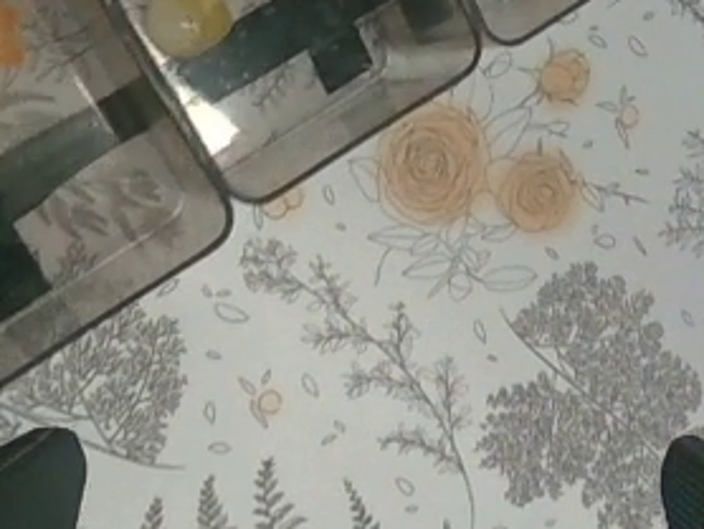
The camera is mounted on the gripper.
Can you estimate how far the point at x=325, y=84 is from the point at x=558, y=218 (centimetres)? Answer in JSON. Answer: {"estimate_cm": 9.5}
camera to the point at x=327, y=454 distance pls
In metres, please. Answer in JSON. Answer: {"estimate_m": 0.326}
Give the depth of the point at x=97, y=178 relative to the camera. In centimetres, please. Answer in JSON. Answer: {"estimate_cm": 28.9}
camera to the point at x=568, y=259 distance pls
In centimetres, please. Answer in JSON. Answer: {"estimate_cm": 34.8}
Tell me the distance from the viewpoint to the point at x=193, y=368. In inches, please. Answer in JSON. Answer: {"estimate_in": 12.0}
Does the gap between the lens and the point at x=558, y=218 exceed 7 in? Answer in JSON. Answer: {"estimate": true}
